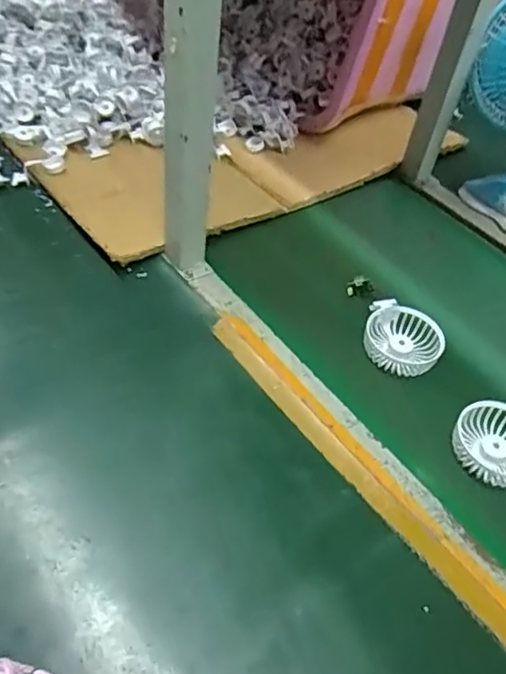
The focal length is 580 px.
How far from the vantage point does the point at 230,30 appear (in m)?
1.029

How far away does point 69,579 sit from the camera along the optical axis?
1.548 ft

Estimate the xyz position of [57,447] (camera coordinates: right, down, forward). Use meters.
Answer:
(-0.186, 0.106, 0.553)

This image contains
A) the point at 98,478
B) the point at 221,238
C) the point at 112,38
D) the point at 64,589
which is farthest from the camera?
the point at 112,38

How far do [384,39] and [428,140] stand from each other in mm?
173

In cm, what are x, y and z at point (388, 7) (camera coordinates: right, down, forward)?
(20.1, -48.7, 87.7)

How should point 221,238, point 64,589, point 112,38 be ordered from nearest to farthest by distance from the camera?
1. point 64,589
2. point 221,238
3. point 112,38

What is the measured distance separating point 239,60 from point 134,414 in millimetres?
700

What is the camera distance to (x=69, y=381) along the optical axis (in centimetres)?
60.9

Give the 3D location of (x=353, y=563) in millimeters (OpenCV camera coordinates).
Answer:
(88, 199, 501)

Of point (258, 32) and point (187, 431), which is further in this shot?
point (258, 32)

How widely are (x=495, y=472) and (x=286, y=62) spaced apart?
739 mm

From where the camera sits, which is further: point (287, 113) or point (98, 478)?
point (287, 113)

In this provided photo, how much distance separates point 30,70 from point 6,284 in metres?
0.378

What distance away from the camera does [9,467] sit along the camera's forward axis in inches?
20.95

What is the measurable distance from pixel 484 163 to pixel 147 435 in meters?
0.759

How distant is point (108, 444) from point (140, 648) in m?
0.189

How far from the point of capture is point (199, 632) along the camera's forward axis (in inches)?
17.95

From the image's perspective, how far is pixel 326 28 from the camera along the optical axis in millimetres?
972

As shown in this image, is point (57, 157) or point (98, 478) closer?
point (98, 478)

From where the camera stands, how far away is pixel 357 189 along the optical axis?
902 mm

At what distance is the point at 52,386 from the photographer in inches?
23.68

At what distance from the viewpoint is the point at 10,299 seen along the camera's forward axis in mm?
685
